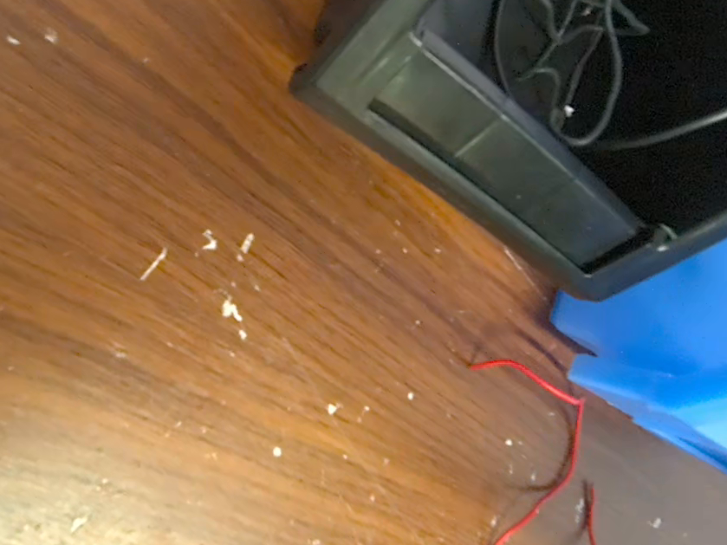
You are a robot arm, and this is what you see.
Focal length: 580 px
Question: What's the range from the camera to the spot at 324,172? (in metres)
Answer: ~0.169m

Question: What's the range from the camera to the spot at 411,15? (in metres)
Answer: ~0.119m

Question: What's the range from the camera to the spot at 710,336? (in metres)
Answer: ~0.182m

